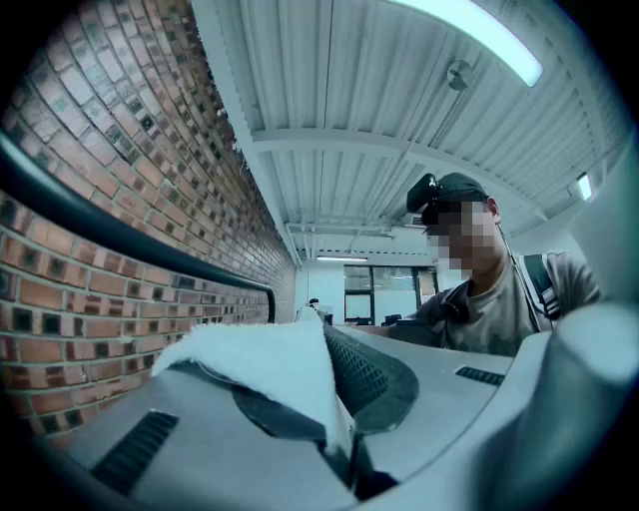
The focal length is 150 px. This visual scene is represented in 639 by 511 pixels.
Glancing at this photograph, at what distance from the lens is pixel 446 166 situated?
44.44 inches

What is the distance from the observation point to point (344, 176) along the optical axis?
66.78 inches

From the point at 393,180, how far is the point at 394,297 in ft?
11.217

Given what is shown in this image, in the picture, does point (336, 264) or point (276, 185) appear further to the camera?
point (336, 264)

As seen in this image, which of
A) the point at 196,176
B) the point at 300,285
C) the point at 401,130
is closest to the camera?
the point at 196,176

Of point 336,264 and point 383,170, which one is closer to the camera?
point 383,170

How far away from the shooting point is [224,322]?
798 millimetres

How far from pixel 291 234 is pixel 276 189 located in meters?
0.832

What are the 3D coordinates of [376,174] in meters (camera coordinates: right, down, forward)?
(0.704, -0.967, 1.630)

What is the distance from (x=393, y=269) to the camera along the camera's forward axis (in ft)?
13.649

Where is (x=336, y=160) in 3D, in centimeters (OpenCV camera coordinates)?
(20.0, -102.3, 147.8)

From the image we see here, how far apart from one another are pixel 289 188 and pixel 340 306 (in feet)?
10.197

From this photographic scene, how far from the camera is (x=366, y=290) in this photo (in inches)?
154.94

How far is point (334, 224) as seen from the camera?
256.0cm

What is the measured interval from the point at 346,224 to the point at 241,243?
192.2cm

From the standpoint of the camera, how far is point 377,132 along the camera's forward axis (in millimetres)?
1116

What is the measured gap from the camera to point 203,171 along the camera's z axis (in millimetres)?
563

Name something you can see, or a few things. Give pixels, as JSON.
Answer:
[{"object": "ribbed white ceiling", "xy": [399, 100]}]
